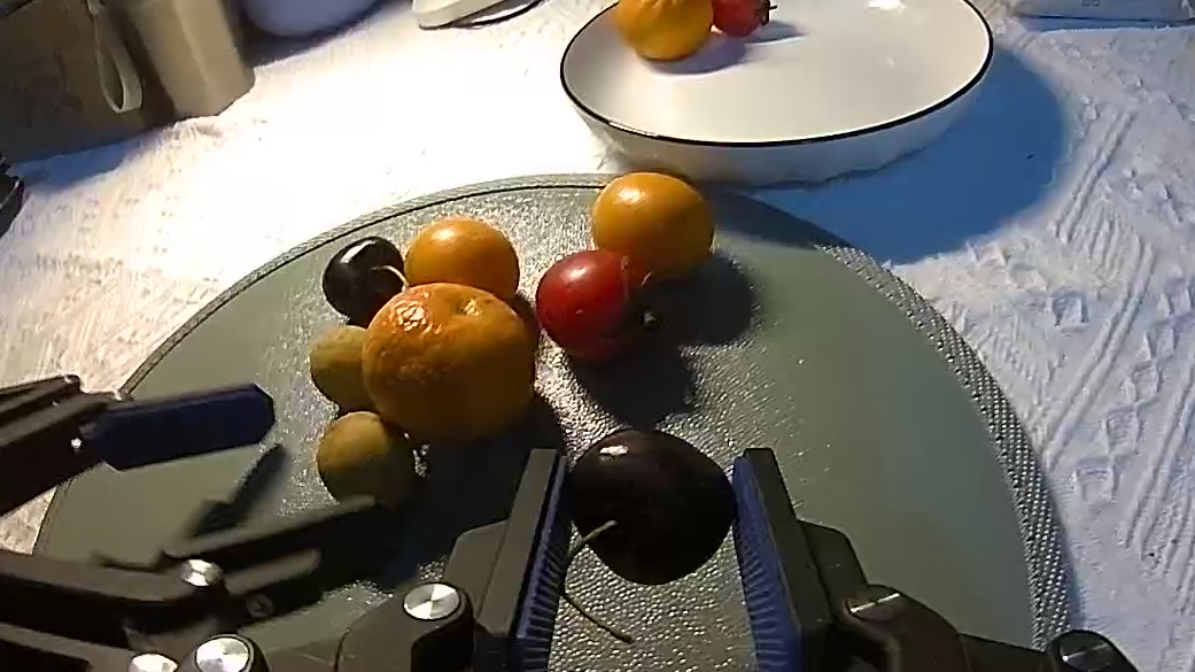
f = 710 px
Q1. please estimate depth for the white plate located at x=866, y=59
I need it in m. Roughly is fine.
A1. ~0.29m

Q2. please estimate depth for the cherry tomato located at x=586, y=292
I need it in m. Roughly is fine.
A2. ~0.18m

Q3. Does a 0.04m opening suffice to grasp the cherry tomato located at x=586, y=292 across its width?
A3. Yes

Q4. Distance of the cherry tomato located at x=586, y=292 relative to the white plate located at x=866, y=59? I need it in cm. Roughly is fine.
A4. ~19cm

